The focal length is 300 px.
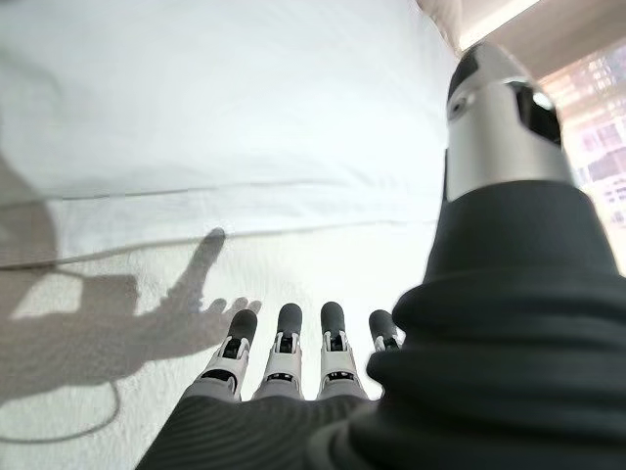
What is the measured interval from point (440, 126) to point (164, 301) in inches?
19.20

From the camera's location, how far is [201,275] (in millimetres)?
280

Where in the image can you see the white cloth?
(197, 118)

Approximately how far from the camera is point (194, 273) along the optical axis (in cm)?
27.9

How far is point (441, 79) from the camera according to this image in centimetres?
56.1

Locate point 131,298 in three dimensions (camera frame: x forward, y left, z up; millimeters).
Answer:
(268, 159, -53)

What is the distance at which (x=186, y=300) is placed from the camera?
0.904 feet

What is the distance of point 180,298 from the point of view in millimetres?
275

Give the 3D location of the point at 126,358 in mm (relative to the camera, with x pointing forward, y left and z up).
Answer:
(259, 159, -103)

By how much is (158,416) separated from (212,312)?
3.66 inches

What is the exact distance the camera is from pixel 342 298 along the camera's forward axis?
30.5cm

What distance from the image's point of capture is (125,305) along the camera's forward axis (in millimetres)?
266

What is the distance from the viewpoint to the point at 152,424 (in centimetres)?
25.4

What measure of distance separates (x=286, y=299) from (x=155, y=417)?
146 mm
